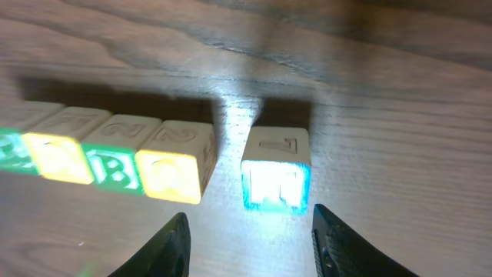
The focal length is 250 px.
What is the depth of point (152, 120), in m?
0.138
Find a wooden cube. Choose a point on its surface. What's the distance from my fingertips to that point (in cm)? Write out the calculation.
Where the fingertips would meet: at (243, 229), depth ≈ 9.5 cm
Wooden cube: at (51, 138), depth ≈ 12.2 cm
Ahead = object depth - fingertip depth = 12.2 - 9.5 = 2.7 cm
Right of the fingertips ≈ -9.4 cm
Down from the fingertips ≈ -3.4 cm
Distance = √(ahead² + right² + down²) = √(2.7² + (-9.4)² + (-3.4)²) = 10.4 cm
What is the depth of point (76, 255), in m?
0.249
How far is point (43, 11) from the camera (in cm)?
11.9
